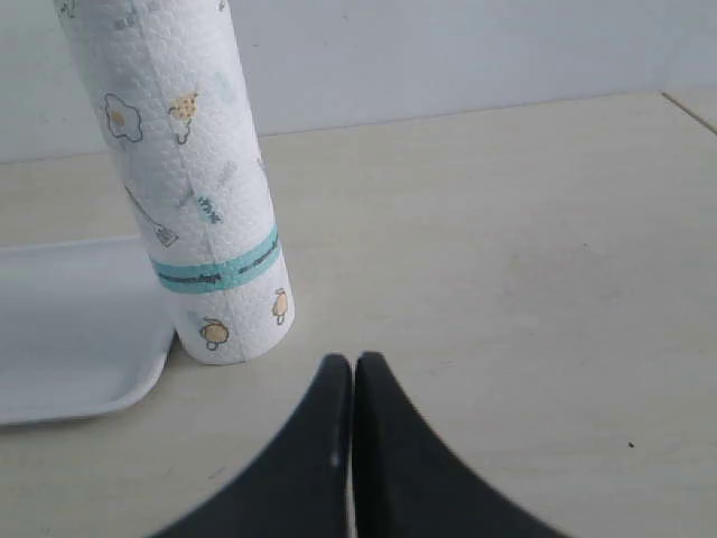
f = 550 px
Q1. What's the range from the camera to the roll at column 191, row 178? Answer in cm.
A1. Approximately 29.8 centimetres.

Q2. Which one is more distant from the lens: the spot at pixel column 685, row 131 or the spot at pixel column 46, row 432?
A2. The spot at pixel column 685, row 131.

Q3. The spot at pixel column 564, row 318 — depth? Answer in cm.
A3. Approximately 37.5 centimetres.

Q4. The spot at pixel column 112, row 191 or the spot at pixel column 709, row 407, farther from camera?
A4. The spot at pixel column 112, row 191.

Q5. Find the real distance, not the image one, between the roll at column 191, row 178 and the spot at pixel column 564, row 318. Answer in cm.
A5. Approximately 25.6 centimetres.

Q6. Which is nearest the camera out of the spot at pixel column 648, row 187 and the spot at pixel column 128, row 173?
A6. The spot at pixel column 128, row 173.

